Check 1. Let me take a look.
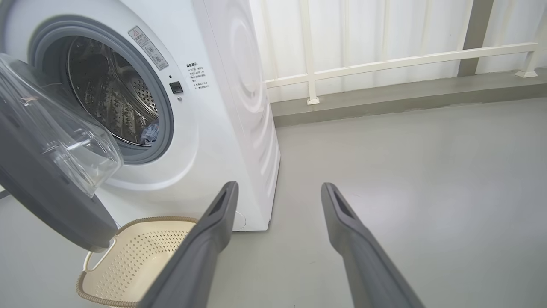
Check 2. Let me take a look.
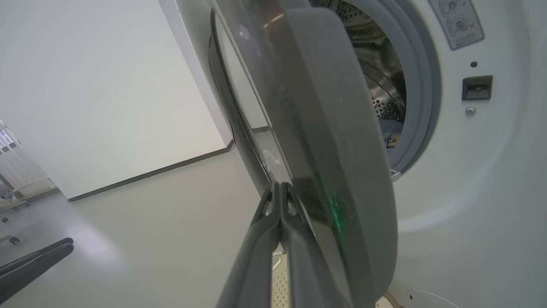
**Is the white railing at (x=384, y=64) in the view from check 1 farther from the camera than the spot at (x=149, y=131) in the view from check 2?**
No.

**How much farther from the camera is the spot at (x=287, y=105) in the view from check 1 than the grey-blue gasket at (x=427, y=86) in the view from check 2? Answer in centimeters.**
101.7

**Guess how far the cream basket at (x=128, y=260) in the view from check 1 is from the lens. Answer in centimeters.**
56.2

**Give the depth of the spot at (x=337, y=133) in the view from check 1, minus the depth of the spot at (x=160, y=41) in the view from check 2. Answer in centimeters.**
-30.3

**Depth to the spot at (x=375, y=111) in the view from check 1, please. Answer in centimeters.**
107.0

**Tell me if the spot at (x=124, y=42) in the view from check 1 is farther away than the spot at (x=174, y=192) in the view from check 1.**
No.

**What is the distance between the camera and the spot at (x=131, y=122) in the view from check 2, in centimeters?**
147.7

